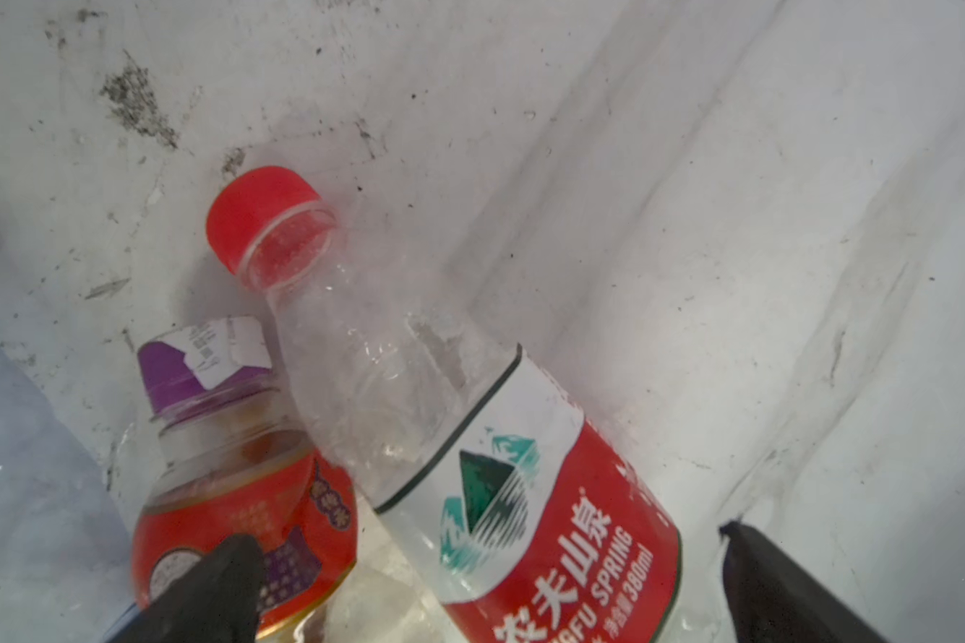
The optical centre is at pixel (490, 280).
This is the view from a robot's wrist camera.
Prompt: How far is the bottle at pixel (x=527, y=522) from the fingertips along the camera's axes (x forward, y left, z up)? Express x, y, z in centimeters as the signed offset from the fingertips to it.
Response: (1.9, -1.0, -0.3)

